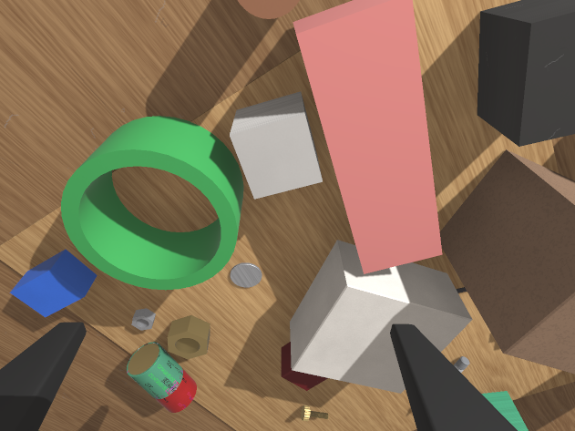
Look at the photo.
How far from the box near (364, 315) is the block near (275, 146)?
0.132 m

What's the camera's distance to the box near (364, 315)?
0.250 m

Range to the nut near (189, 330)?
0.302 m

Is the coin near (246, 274) out past 0.45 m from the camera? Return a boolean.
False

Let me know the depth of the block near (275, 146).
0.190 m

Depth check: is the spot at pixel (167, 0) in front of the spot at pixel (166, 297) from the camera's point of view? Return a boolean.
True

What's the depth to the spot at pixel (206, 319)?
0.318 m

